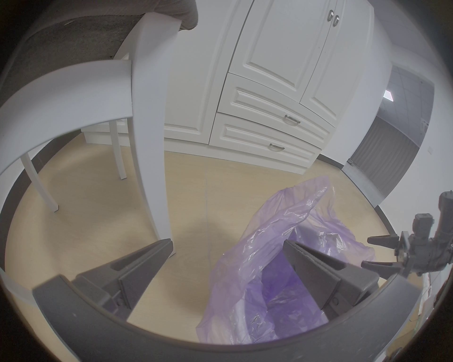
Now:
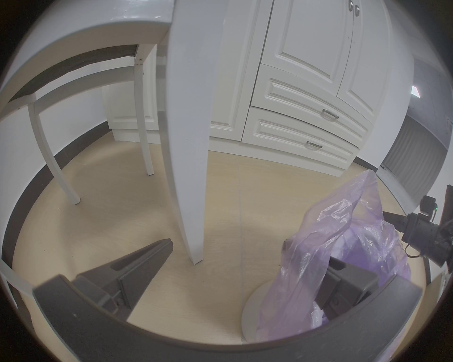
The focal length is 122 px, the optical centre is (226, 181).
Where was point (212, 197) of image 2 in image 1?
[181, 198]
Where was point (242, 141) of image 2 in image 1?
[209, 144]
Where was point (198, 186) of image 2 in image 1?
[161, 195]
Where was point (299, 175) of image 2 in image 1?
[262, 174]
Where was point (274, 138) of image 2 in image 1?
[239, 141]
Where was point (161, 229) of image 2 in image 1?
[137, 229]
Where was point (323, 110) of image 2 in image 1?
[286, 116]
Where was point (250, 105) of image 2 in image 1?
[217, 111]
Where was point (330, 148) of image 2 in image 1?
[293, 149]
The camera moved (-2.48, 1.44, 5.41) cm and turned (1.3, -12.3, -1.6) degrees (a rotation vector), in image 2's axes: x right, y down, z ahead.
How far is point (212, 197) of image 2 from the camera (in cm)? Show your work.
Same point in image 1: (181, 198)
Lens distortion: small
Corrected for the turn = (181, 198) rotated by (-1.3, 12.3, 1.6) degrees = (208, 199)
Shift in x = 208 - 212 = -4 px, too small to triangulate
Depth ≈ 41.4 cm
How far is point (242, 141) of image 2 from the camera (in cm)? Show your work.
Same point in image 1: (209, 144)
Lens distortion: small
Corrected for the turn = (209, 144) rotated by (-1.3, 12.3, 1.6) degrees = (236, 147)
Shift in x = 236 - 242 = -6 px, too small to triangulate
Depth ≈ 59.4 cm
